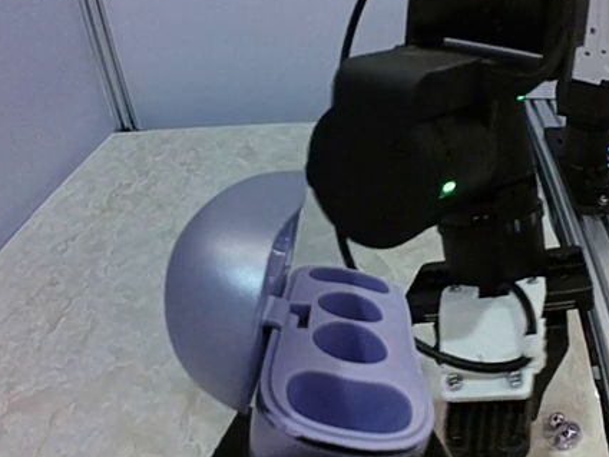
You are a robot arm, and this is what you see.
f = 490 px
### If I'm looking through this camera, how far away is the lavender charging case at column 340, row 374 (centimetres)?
Roughly 7.1 cm from the viewpoint.

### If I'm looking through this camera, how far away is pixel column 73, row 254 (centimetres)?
Roughly 56.9 cm from the viewpoint.

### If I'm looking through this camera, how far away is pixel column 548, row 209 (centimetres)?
Roughly 50.5 cm from the viewpoint.

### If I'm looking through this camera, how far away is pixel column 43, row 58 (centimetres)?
Roughly 67.9 cm from the viewpoint.

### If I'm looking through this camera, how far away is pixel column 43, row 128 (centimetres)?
Roughly 69.7 cm from the viewpoint.

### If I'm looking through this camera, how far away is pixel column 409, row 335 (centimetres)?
Roughly 8.8 cm from the viewpoint.

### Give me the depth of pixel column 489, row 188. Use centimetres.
21.7 cm or so.

